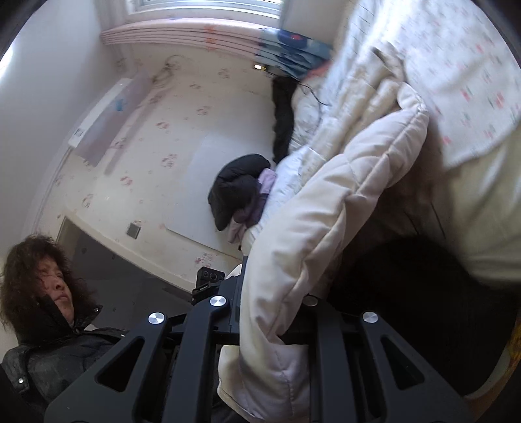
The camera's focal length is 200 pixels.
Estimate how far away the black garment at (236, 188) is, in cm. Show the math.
Physical size ≈ 19.7 cm
Endpoints: (219, 173), (250, 201)
Size in the image = √((250 − 219)² + (201 − 173)²) = 42 px
Depth = focal length × physical size / size in the image = 200 × 19.7 / 42 = 93.8 cm
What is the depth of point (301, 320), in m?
0.077
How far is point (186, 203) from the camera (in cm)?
121.6
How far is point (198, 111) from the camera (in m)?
1.445
